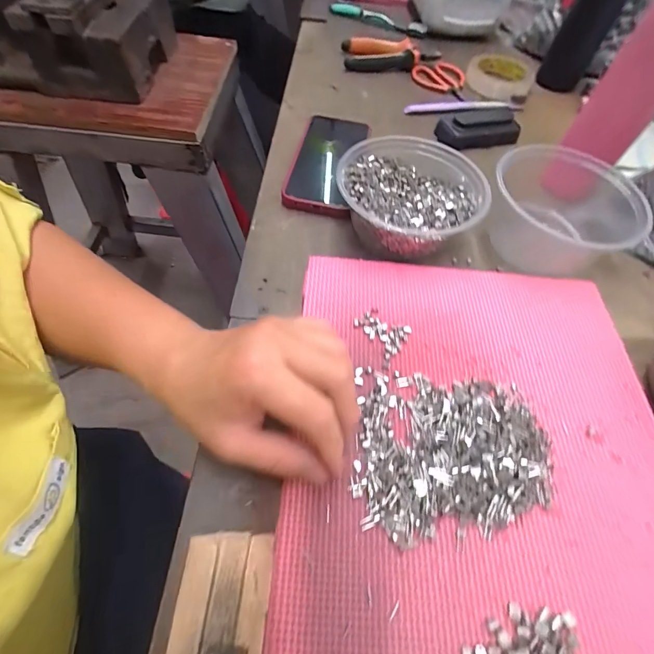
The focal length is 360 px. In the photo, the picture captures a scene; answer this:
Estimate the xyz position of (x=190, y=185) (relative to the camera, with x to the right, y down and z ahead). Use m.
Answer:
(-0.220, -0.227, 0.570)

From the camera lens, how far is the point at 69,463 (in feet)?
0.697

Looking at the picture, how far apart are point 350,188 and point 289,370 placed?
0.205 metres

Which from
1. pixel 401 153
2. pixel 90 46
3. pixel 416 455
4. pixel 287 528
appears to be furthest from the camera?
pixel 90 46

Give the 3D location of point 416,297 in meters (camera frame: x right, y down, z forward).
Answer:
(0.077, -0.025, 0.304)

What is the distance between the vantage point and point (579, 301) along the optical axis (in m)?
0.319

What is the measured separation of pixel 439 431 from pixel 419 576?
8.3cm

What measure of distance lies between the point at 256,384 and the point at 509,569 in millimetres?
185

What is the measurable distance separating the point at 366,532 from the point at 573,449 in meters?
0.158

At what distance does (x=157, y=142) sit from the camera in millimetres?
514

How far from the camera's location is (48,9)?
425 mm

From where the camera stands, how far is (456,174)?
13.87 inches

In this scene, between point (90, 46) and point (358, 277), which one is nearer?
point (358, 277)

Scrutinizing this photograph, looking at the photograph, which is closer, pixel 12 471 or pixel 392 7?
pixel 12 471

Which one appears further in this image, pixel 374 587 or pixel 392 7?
pixel 392 7

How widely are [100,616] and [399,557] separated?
0.327 meters

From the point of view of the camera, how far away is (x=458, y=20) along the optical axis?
62.9 centimetres

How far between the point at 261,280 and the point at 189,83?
0.439 metres

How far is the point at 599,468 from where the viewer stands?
244 mm

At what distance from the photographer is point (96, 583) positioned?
35.5 centimetres

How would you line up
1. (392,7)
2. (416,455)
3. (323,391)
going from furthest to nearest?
(392,7) → (416,455) → (323,391)

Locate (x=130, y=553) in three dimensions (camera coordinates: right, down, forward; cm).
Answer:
(-20.6, 23.8, 37.3)

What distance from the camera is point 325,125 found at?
0.452m
